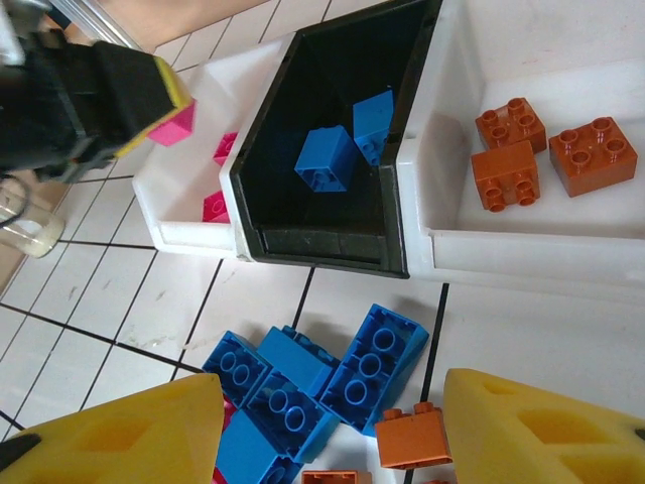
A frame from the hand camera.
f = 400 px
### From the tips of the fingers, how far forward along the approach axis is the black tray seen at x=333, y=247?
15.4 centimetres

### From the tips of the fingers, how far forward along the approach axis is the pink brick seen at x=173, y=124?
22.1 centimetres

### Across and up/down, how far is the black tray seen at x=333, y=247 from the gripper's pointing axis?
0.4 centimetres to the right; 3.9 centimetres down

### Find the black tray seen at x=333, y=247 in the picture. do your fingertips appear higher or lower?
Lower

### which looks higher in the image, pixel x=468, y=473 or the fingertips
The fingertips

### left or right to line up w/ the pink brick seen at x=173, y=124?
Left

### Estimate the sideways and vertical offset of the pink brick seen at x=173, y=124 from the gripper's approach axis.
10.8 centimetres to the left; 2.4 centimetres up

